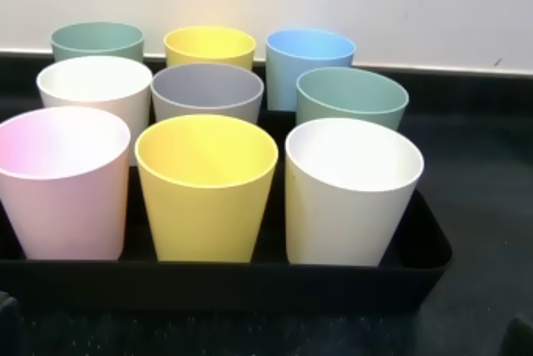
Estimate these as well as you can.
> For a grab at the centre of this view, which way should the robot correct to get the white cup at (353, 190), right or left?
Right.
> To swap the places of the pink cup at (56, 182) and the white cup at (353, 190), which way in the image must the white cup at (353, 190) move, right or left?
Left.
